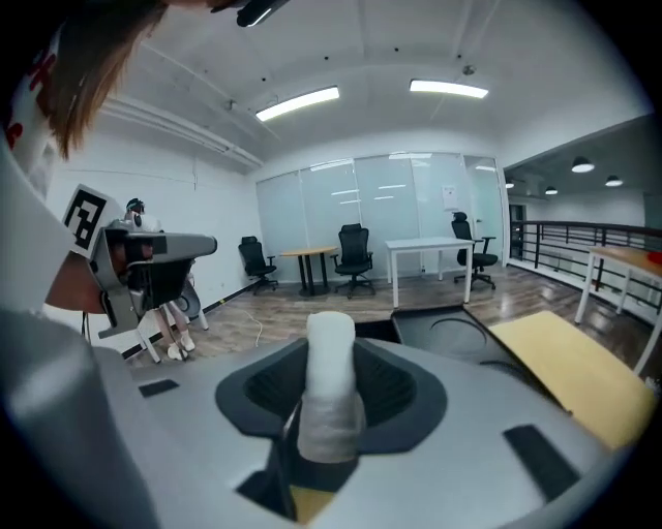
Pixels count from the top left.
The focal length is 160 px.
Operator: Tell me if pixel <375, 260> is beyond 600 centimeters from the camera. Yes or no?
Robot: No.
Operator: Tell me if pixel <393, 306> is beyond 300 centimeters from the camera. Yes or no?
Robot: No.
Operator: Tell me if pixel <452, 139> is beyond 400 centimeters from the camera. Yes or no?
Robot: No.
